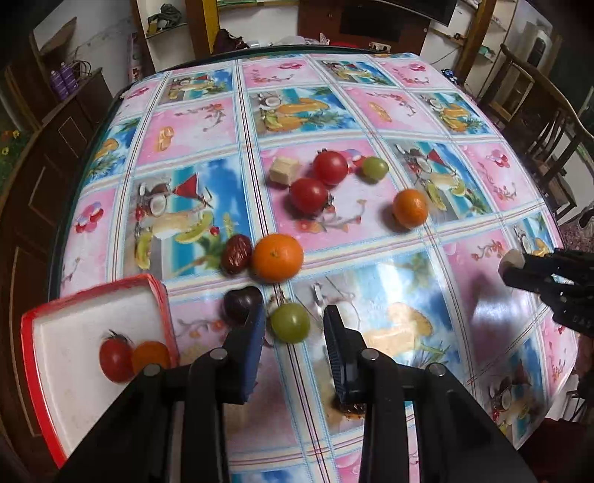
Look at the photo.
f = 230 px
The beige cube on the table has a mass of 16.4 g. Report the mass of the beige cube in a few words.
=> 16.4 g
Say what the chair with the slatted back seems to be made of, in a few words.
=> Dark wood
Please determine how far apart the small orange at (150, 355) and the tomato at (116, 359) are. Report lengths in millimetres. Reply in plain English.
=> roughly 34 mm
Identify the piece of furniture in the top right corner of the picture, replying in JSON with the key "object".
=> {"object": "chair"}
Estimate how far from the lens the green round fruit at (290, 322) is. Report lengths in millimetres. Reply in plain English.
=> It's about 136 mm away.
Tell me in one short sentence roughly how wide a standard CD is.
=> A standard CD is 12 centimetres across.
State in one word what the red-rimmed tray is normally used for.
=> Holding
